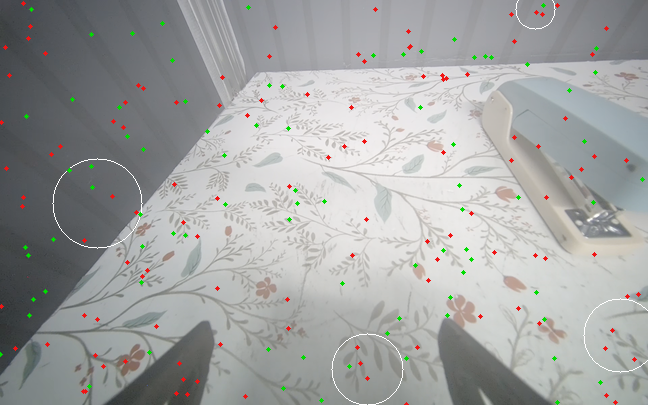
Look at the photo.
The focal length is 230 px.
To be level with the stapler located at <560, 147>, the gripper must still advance 8.8 cm.
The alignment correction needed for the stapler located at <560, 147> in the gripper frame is 15.9 cm to the right and 5.0 cm up.
